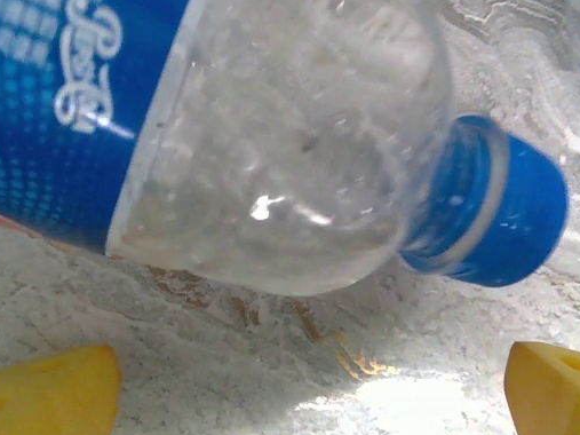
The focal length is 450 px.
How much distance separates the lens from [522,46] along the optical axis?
114mm

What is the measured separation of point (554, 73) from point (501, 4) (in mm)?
24

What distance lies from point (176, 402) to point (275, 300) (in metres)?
0.032

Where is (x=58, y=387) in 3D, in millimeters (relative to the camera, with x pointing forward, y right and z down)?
(75, -38, 28)

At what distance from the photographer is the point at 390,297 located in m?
0.113

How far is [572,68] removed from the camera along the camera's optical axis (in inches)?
4.62

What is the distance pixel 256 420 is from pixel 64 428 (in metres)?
0.045

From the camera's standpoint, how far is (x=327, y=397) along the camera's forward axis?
11.2 cm

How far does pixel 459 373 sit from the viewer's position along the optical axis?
4.67 inches

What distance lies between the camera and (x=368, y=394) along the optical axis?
0.114 metres

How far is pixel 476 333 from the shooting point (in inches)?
4.67

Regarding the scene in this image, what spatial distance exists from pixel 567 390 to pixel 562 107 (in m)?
0.080

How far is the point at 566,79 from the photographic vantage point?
0.117 metres

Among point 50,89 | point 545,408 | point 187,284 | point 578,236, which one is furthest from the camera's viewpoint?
point 578,236

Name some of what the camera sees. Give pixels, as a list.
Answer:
- blue-capped bottle (276, 97)

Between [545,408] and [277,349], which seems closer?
[545,408]

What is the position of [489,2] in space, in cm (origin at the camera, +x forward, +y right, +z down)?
(11.0, 5.1, -5.5)
